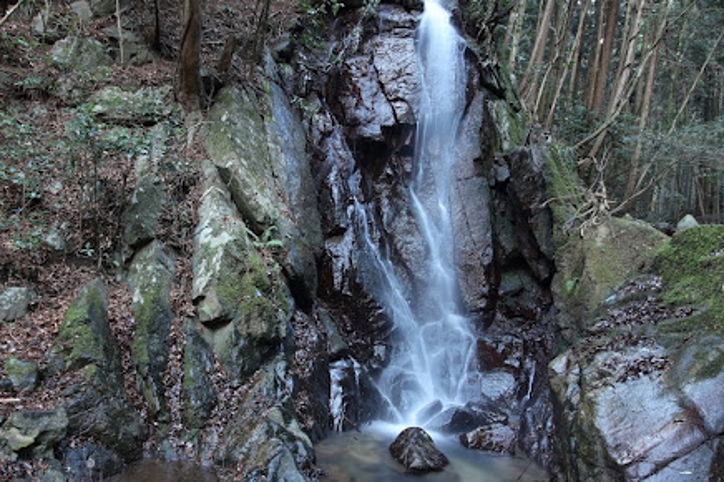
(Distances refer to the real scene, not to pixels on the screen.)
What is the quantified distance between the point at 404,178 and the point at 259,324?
6.15 m

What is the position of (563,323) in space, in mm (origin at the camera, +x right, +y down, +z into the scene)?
(3369, 1416, 10203)

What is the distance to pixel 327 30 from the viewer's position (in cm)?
1381

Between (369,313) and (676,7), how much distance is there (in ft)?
62.1

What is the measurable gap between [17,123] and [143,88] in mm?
2276

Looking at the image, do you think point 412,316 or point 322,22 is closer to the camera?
point 412,316

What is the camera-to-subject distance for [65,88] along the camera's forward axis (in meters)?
10.3

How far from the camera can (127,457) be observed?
21.8 ft

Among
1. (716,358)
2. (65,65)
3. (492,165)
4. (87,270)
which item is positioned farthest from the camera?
(492,165)

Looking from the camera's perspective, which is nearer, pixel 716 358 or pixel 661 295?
pixel 716 358

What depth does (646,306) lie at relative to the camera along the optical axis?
27.0 feet

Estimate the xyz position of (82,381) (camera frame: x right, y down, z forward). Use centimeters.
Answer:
(-335, 168, 658)

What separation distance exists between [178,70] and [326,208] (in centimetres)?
368

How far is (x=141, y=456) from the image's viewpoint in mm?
6856

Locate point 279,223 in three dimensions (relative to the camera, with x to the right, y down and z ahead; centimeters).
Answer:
(-137, -27, 937)

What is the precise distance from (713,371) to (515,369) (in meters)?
4.45

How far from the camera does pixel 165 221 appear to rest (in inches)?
344

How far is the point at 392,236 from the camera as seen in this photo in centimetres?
1218

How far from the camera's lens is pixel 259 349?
25.5 feet

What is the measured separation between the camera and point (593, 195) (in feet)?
36.9

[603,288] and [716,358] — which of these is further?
[603,288]

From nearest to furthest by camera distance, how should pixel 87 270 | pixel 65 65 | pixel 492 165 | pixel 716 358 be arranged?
pixel 716 358 → pixel 87 270 → pixel 65 65 → pixel 492 165

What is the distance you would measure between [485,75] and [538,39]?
16.7 feet
